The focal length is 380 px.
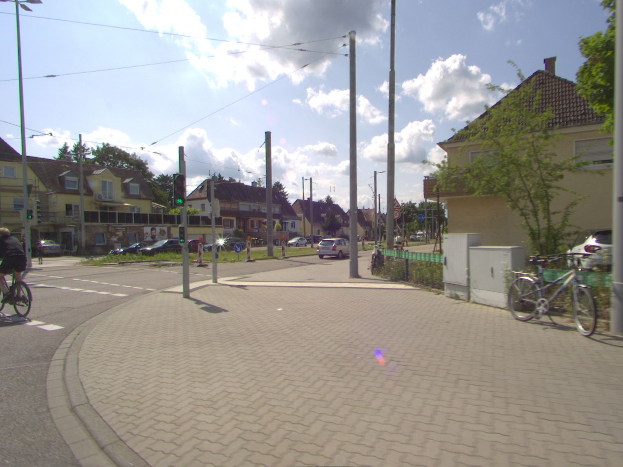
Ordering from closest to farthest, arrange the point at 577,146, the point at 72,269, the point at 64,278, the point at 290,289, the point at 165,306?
the point at 165,306, the point at 290,289, the point at 64,278, the point at 577,146, the point at 72,269

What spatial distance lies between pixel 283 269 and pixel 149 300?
9.56m

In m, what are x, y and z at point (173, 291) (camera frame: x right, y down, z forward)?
(-4.07, 1.65, 11.47)

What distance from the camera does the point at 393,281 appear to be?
12.1m

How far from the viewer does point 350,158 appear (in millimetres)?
13446

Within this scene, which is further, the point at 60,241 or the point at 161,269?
the point at 60,241

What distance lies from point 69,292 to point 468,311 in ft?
36.0

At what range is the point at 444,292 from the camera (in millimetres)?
9007

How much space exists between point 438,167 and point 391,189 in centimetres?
849

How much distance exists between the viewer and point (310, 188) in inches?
1918

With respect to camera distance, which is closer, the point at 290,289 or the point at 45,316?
the point at 45,316

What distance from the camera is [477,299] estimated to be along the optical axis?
25.0 feet

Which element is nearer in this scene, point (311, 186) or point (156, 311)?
point (156, 311)

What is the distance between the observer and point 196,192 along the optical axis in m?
64.1

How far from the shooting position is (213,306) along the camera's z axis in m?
8.51

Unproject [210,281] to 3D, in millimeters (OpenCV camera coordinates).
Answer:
(-3579, 1667, 13813)

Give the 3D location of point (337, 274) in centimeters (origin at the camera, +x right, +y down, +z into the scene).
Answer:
(102, 156, 1502)

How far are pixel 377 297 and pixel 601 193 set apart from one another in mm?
14910

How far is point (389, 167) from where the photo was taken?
692 inches

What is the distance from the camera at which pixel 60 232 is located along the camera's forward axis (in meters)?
41.1

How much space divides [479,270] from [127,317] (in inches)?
279

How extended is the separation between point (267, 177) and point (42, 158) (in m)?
30.9

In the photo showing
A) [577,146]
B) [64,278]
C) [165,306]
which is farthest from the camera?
[577,146]
